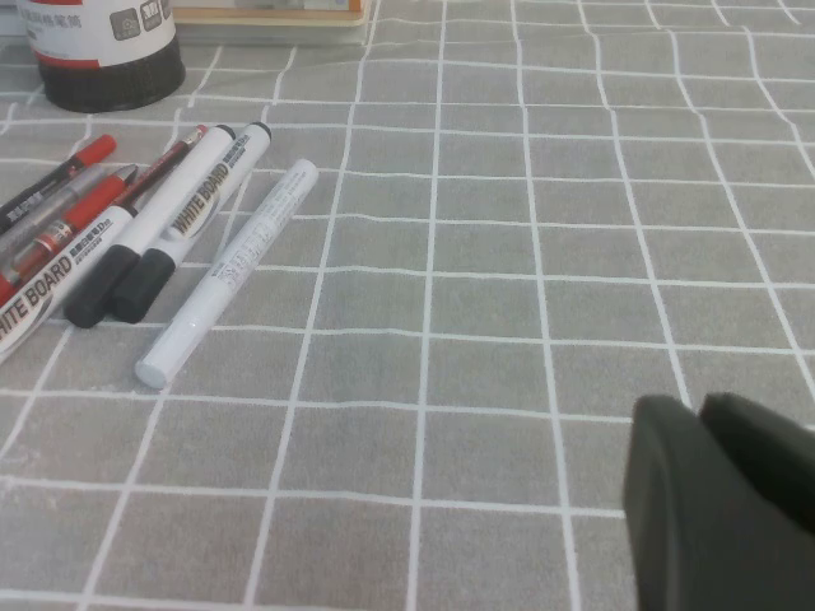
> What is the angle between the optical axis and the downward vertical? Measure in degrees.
48
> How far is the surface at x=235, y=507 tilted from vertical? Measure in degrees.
90
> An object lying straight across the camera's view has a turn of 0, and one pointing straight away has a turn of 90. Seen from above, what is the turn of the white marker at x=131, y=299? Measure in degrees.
75
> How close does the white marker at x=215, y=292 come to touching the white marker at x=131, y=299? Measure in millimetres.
12
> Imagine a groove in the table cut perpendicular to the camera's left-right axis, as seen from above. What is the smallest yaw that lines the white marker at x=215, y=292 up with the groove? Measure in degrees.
17
